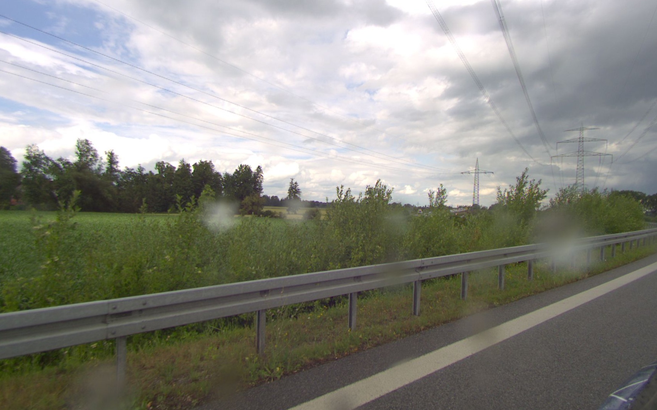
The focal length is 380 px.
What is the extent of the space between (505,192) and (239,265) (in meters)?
16.2

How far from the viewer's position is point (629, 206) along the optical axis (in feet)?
84.2

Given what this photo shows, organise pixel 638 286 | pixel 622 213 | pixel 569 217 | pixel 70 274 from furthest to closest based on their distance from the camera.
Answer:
pixel 622 213
pixel 569 217
pixel 638 286
pixel 70 274

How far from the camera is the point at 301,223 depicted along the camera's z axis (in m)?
9.71

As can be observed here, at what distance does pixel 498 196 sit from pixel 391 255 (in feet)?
40.8

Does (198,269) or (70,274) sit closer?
(70,274)

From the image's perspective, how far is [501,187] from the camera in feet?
63.8

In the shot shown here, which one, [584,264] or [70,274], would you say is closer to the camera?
[70,274]

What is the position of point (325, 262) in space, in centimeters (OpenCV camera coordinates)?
(-5, 109, 752)

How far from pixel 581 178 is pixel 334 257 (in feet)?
93.0

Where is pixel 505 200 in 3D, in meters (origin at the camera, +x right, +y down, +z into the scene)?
(7.60, -0.16, 16.74)

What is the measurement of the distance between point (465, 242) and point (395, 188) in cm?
279

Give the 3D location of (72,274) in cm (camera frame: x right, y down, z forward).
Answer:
(-357, 94, 523)

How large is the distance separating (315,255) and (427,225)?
152 inches

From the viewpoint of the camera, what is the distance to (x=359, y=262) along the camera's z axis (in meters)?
7.90

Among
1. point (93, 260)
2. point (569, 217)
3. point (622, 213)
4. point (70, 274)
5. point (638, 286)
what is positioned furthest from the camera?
point (622, 213)

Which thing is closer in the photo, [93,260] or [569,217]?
[93,260]

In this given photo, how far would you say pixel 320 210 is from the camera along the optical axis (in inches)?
466

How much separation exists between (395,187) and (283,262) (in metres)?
6.71

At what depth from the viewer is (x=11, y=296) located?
17298 millimetres

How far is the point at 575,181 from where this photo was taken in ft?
94.8

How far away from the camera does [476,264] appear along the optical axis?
21.3 ft

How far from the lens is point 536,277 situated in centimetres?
820
